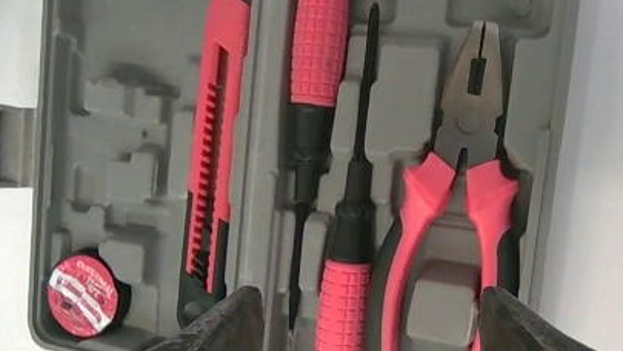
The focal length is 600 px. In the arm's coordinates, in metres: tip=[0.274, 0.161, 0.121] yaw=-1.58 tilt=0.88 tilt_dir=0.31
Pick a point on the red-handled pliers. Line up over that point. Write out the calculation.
Red-handled pliers: at (466, 137)
Going straight down, the gripper lands at: (459, 254)
Error right in the image ≈ 0.005 m
Error up in the image ≈ 0.047 m
Image right, in the arm's axes = (cos(yaw), sin(yaw)) = (cos(-1.58), sin(-1.58)) = (-0.009, -1.000)
Image up, in the arm's axes = (-sin(yaw), cos(yaw)) = (1.000, -0.009)
Move = error right · image right + error up · image up = 0.005 · (-0.009, -1.000) + 0.047 · (1.000, -0.009) = (0.047, -0.005) m
New position = tip + move = (0.274, 0.161) + (0.047, -0.005) = (0.321, 0.156) m
Length of the move = √(0.047² + (-0.005)²) = 0.047 m
Lined up before the move (within 0.02 m)? 0.047 ≥ 0.02, so no
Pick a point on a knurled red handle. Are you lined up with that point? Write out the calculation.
Knurled red handle: at (343, 280)
Going straight down, the gripper lands at: (459, 254)
Error right in the image ≈ -0.045 m
Error up in the image ≈ -0.011 m
Image right, in the arm's axes = (cos(yaw), sin(yaw)) = (cos(-1.58), sin(-1.58)) = (-0.009, -1.000)
Image up, in the arm's axes = (-sin(yaw), cos(yaw)) = (1.000, -0.009)
Move = error right · image right + error up · image up = -0.045 · (-0.009, -1.000) + (-0.011) · (1.000, -0.009) = (-0.011, 0.045) m
New position = tip + move = (0.274, 0.161) + (-0.011, 0.045) = (0.263, 0.206) m
Length of the move = √((-0.011)² + 0.045²) = 0.046 m
Lined up (within 0.02 m)? 0.046 ≥ 0.02, so no
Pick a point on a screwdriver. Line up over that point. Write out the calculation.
Screwdriver: at (349, 247)
Going straight down, the gripper lands at: (459, 254)
Error right in the image ≈ -0.043 m
Error up in the image ≈ 0.003 m
Image right, in the arm's axes = (cos(yaw), sin(yaw)) = (cos(-1.58), sin(-1.58)) = (-0.009, -1.000)
Image up, in the arm's axes = (-sin(yaw), cos(yaw)) = (1.000, -0.009)
Move = error right · image right + error up · image up = -0.043 · (-0.009, -1.000) + 0.003 · (1.000, -0.009) = (0.003, 0.043) m
New position = tip + move = (0.274, 0.161) + (0.003, 0.043) = (0.277, 0.204) m
Length of the move = √(0.003² + 0.043²) = 0.043 m
Lined up before the move (within 0.02 m)? 0.043 ≥ 0.02, so no
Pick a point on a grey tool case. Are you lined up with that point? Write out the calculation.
Grey tool case: at (100, 153)
Going straight down, the gripper lands at: (459, 254)
Error right in the image ≈ -0.184 m
Error up in the image ≈ 0.044 m
Image right, in the arm's axes = (cos(yaw), sin(yaw)) = (cos(-1.58), sin(-1.58)) = (-0.009, -1.000)
Image up, in the arm's axes = (-sin(yaw), cos(yaw)) = (1.000, -0.009)
Move = error right · image right + error up · image up = -0.184 · (-0.009, -1.000) + 0.044 · (1.000, -0.009) = (0.046, 0.184) m
New position = tip + move = (0.274, 0.161) + (0.046, 0.184) = (0.320, 0.345) m
Length of the move = √(0.046² + 0.184²) = 0.190 m
Lined up (within 0.02 m)? 0.190 ≥ 0.02, so no
